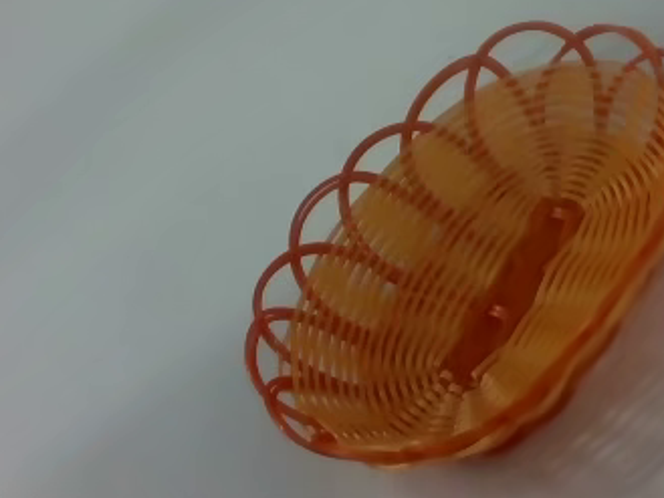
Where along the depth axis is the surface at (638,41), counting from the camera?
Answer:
About 46.1 cm
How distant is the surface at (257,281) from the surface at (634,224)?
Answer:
About 17.6 cm
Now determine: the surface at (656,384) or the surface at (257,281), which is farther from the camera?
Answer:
The surface at (257,281)
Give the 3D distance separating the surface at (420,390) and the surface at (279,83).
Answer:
About 23.5 cm
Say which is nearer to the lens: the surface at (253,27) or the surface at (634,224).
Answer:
The surface at (634,224)
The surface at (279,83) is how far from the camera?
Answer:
About 60.3 cm
